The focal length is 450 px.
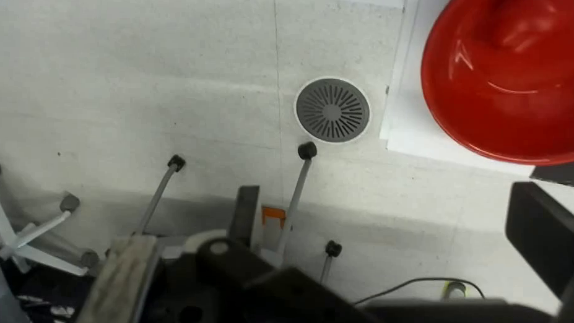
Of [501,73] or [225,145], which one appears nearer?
[501,73]

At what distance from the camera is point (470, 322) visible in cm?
9.0

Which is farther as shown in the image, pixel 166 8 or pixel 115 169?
pixel 115 169

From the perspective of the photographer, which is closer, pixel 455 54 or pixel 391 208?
pixel 455 54

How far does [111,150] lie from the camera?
5.987 ft

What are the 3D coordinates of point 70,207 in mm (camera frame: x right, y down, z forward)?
(-975, 208, 2098)

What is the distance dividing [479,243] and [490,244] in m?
0.035

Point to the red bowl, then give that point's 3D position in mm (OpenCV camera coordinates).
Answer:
(565, 72), at (206, -66, 328)

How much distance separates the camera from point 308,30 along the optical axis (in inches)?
50.81

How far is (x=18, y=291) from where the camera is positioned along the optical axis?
2.594 meters

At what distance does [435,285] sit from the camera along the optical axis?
5.714 ft

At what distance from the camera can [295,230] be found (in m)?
1.773

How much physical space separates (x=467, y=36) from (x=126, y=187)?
1.813m

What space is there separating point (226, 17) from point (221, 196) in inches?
28.90

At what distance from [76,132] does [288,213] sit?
38.83 inches

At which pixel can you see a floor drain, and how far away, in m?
[332, 110], 1.410 m

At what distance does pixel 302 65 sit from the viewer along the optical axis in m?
1.365

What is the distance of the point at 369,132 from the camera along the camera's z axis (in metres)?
1.431

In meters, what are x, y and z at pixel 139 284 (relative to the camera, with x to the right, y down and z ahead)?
(-0.032, 0.027, 0.101)
